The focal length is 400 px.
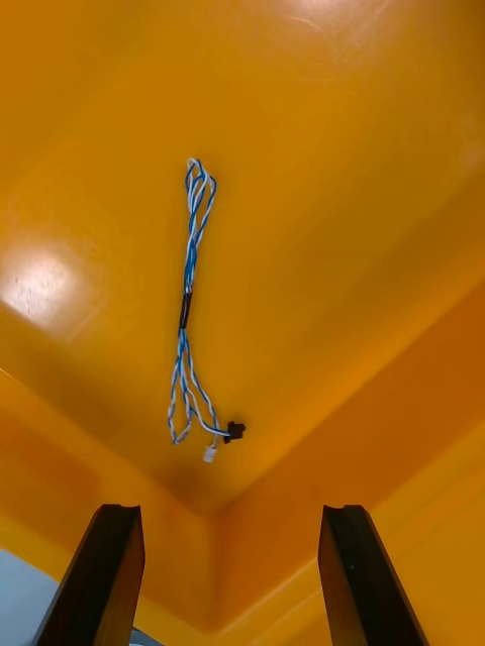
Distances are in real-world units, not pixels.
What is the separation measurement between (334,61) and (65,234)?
0.470 ft

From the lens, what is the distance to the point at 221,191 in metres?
0.18

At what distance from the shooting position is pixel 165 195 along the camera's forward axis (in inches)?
7.22

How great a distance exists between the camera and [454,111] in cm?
18.1

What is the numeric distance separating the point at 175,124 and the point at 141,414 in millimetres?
145

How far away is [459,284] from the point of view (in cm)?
20.7

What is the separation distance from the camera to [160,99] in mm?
171

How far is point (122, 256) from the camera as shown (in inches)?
7.50

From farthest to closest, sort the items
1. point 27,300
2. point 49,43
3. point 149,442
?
point 149,442, point 27,300, point 49,43

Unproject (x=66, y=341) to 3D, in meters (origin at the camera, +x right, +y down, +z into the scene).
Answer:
(-0.085, 0.010, 0.201)

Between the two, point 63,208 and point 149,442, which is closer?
point 63,208

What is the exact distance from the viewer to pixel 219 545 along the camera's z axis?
0.727ft

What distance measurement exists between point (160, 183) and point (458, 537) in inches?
11.36

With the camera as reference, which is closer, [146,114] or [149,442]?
[146,114]

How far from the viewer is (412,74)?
17.6cm

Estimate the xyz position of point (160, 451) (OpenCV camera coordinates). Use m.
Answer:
(-0.042, 0.073, 0.224)

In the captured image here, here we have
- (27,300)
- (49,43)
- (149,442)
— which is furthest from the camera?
(149,442)

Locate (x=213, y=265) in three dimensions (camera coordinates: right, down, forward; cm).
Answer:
(-1.0, -2.8, 19.5)

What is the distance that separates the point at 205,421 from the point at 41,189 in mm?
141

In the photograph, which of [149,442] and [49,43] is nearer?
[49,43]

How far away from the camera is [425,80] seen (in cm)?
17.7

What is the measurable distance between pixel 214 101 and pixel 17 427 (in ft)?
0.58
